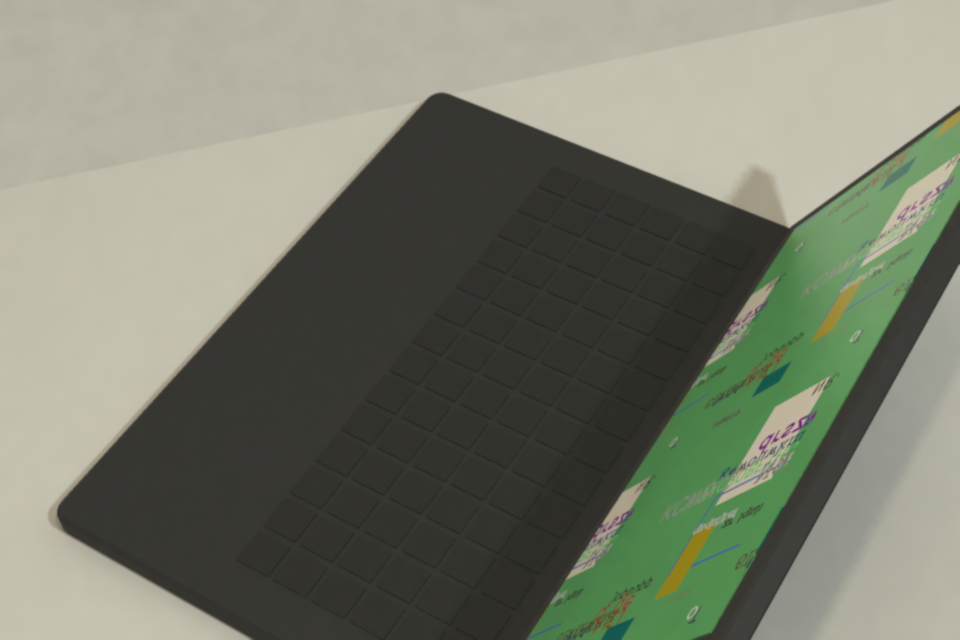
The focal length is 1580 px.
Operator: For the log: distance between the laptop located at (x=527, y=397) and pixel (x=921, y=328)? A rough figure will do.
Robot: roughly 23 centimeters
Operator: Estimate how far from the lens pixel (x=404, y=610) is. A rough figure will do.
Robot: Around 64 centimeters.
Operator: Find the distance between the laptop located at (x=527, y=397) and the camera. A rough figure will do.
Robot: Approximately 70 centimeters.
